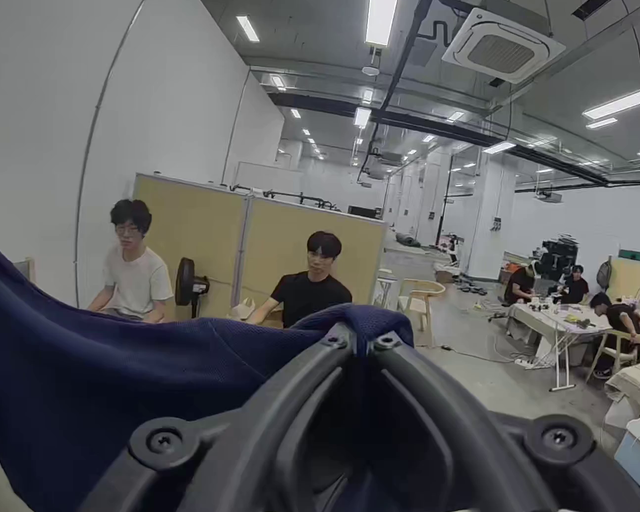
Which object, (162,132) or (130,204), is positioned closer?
(130,204)

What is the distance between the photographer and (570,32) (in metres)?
2.392

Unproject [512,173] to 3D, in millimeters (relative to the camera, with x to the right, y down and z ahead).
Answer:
(5325, -2137, 6348)

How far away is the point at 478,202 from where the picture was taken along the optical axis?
6.642m

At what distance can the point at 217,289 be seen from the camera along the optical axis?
81.16 inches

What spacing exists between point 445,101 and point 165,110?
586.3 cm

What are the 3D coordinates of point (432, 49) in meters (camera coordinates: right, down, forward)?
(2.374, -4.459, 4.659)

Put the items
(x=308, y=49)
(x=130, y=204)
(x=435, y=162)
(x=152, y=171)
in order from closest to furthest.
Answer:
(x=130, y=204), (x=152, y=171), (x=308, y=49), (x=435, y=162)

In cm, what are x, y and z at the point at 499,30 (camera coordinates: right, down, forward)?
(156.5, -197.1, 158.2)

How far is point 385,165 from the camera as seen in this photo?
21.826 feet

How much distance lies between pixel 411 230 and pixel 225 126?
5271 millimetres

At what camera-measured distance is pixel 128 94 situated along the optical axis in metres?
1.560

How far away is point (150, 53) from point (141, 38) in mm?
172

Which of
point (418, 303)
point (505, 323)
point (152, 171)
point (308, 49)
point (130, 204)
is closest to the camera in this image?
point (130, 204)

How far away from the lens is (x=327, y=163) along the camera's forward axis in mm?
6649

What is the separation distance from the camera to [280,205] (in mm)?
1949

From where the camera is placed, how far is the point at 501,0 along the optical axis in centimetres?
140.5

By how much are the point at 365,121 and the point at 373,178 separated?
1.496 m

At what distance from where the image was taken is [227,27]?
16.797ft

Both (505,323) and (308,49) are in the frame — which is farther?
(308,49)

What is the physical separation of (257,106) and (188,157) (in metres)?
2.015

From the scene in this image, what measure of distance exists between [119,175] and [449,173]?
721.8 centimetres

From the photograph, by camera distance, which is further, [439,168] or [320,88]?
[439,168]
